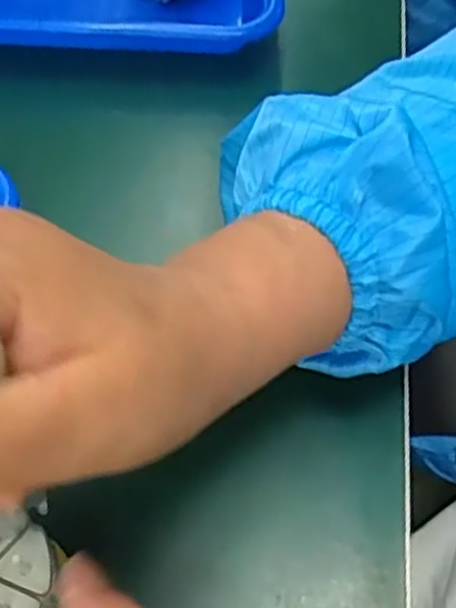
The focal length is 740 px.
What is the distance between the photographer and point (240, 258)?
0.738 feet

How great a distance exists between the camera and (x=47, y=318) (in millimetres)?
156

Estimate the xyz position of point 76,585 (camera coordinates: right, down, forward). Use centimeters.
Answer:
(-4.2, 7.8, 19.8)

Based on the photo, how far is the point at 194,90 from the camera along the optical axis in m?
0.400

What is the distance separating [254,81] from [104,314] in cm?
27.3

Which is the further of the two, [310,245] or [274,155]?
[274,155]

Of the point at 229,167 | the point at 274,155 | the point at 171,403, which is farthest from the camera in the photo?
the point at 229,167

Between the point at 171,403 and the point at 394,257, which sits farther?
the point at 394,257

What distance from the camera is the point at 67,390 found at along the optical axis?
153 mm

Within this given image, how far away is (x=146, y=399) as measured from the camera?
170 millimetres

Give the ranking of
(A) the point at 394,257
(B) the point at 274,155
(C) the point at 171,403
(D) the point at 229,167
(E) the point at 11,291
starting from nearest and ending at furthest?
(E) the point at 11,291 < (C) the point at 171,403 < (A) the point at 394,257 < (B) the point at 274,155 < (D) the point at 229,167

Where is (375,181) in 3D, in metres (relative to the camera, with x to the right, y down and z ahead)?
(0.047, -0.039, 0.242)

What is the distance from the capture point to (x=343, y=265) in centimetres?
24.2

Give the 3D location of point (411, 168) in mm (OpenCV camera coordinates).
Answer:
(58, -43, 239)

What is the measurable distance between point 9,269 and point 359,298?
5.09 inches

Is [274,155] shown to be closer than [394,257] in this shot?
No

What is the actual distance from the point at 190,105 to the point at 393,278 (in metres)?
0.198

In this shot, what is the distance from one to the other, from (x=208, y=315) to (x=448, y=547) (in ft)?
0.834

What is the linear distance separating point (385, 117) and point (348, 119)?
15 mm

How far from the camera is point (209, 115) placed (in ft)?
1.301

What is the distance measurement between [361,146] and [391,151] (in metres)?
0.014

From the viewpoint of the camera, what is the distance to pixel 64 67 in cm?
39.5

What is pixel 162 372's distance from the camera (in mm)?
175
